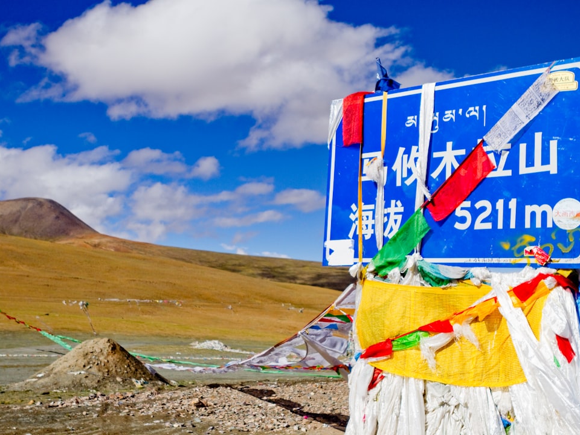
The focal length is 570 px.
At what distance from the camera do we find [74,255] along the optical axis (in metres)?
42.1

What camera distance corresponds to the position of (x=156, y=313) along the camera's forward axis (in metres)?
27.6

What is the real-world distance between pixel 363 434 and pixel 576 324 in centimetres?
177

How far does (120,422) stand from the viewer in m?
7.02

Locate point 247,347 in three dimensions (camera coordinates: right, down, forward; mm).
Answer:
(-1495, 4555, 20081)

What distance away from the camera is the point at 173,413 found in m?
7.46

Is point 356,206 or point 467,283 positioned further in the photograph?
point 356,206

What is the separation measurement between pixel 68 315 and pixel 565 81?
2257 centimetres

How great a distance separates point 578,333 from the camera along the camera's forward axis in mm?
3753

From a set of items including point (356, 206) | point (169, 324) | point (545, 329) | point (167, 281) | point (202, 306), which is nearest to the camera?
point (545, 329)

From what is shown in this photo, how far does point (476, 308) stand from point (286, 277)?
227 ft

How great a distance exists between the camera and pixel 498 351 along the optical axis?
4.06m

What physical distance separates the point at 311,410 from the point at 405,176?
4.34m

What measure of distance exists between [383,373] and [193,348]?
14.6 metres

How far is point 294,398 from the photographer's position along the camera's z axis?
8.70m

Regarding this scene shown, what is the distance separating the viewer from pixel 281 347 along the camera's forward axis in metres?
6.65

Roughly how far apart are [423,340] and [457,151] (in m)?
1.48

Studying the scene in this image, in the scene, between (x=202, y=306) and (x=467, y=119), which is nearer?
(x=467, y=119)

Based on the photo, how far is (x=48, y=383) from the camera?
9171mm

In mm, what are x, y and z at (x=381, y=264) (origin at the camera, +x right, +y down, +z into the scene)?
(740, 383, 4605)

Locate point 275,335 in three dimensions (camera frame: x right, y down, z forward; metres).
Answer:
(-0.66, 5.22, 25.35)

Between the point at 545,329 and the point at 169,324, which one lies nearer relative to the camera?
the point at 545,329

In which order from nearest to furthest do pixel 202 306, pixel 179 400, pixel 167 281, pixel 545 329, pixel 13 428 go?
1. pixel 545 329
2. pixel 13 428
3. pixel 179 400
4. pixel 202 306
5. pixel 167 281
